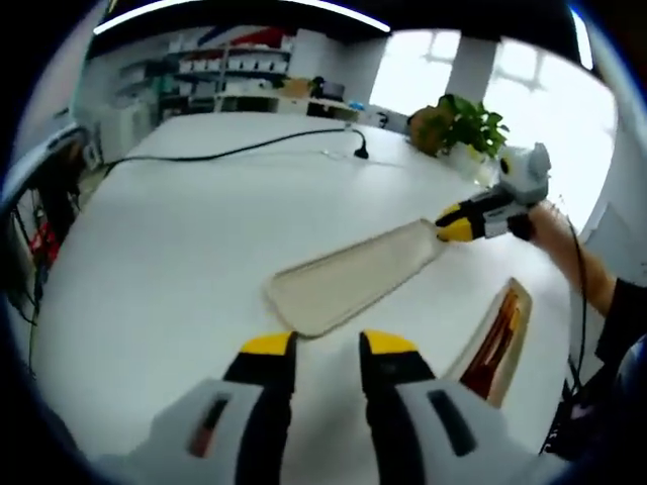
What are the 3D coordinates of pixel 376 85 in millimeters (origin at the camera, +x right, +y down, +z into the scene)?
(889, -2930, 3164)

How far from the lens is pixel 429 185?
0.447 meters

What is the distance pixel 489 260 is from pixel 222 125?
0.709 m

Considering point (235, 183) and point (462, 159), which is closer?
point (235, 183)

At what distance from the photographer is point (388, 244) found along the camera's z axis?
22.4 cm

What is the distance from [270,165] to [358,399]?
32.7 cm

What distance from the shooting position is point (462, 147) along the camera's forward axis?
2.353 ft

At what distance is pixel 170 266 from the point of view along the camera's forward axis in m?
0.133

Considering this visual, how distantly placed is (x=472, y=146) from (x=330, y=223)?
88.6 centimetres

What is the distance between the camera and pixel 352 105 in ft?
9.258

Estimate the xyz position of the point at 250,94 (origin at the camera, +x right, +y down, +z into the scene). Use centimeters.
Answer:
(-100.6, -184.1, 208.0)

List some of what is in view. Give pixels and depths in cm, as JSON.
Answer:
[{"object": "wooden cutlery case", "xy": [495, 343], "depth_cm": 13.8}, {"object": "plug", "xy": [359, 154], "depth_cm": 44.8}, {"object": "white table", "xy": [182, 254], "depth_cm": 14.5}, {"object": "potted plant", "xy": [460, 127], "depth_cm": 70.4}]

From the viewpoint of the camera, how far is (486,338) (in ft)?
0.475

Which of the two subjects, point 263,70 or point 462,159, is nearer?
point 462,159

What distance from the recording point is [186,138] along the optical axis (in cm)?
36.8

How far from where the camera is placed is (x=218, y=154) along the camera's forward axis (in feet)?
0.973

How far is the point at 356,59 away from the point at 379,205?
485.1 cm

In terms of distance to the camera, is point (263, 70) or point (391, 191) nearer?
point (391, 191)
